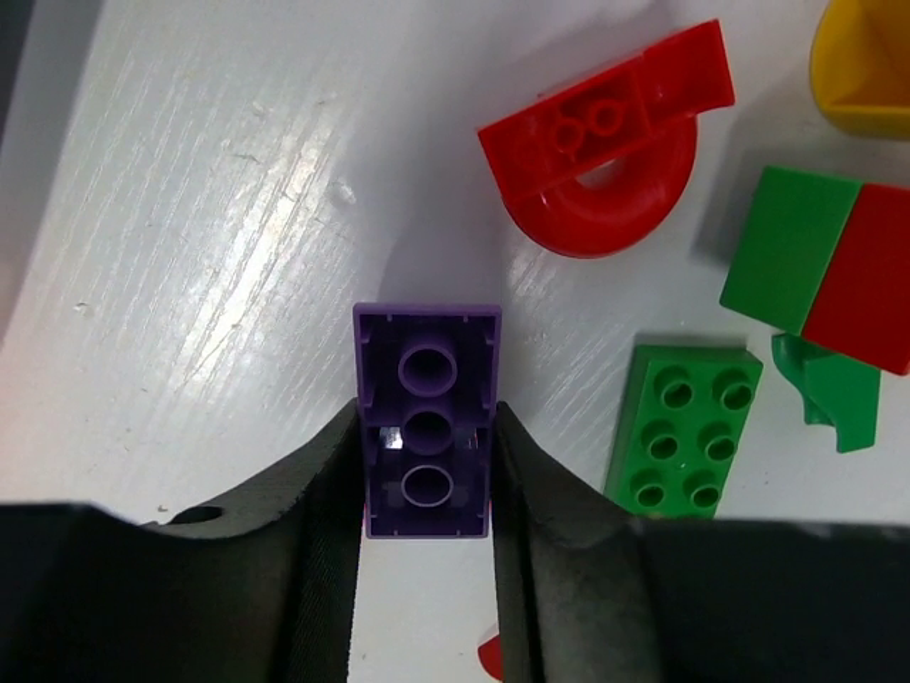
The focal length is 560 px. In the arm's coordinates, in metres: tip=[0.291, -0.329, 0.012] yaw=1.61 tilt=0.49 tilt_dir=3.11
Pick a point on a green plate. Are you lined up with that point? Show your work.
Green plate: pixel (686, 427)
Going straight down, the gripper lands at: (430, 411)
Error right in the picture: about 0.068 m
Error up in the picture: about -0.003 m
Picture right, in the arm's axes = (cos(yaw), sin(yaw)) = (cos(1.61), sin(1.61)) = (-0.039, 0.999)
Picture up, in the arm's axes = (-sin(yaw), cos(yaw)) = (-0.999, -0.039)
Move = error right * picture right + error up * picture up = 0.068 * (-0.039, 0.999) + (-0.003) * (-0.999, -0.039) = (0.000, 0.068) m
New position = tip + move = (0.291, -0.329) + (0.000, 0.068) = (0.291, -0.261) m
Length of the move = sqrt(0.000^2 + 0.068^2) = 0.068 m
Lined up (within 0.02 m)? 0.068 >= 0.02, so no
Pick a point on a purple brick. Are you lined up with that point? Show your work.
Purple brick: pixel (427, 342)
Going straight down, the gripper lands at: (430, 411)
Error right in the picture: about -0.001 m
Error up in the picture: about 0.030 m
Picture right, in the arm's axes = (cos(yaw), sin(yaw)) = (cos(1.61), sin(1.61)) = (-0.039, 0.999)
Picture up, in the arm's axes = (-sin(yaw), cos(yaw)) = (-0.999, -0.039)
Move = error right * picture right + error up * picture up = -0.001 * (-0.039, 0.999) + 0.030 * (-0.999, -0.039) = (-0.030, -0.002) m
New position = tip + move = (0.291, -0.329) + (-0.030, -0.002) = (0.261, -0.331) m
Length of the move = sqrt((-0.030)^2 + (-0.002)^2) = 0.030 m
Lined up (within 0.02 m)? 0.030 >= 0.02, so no
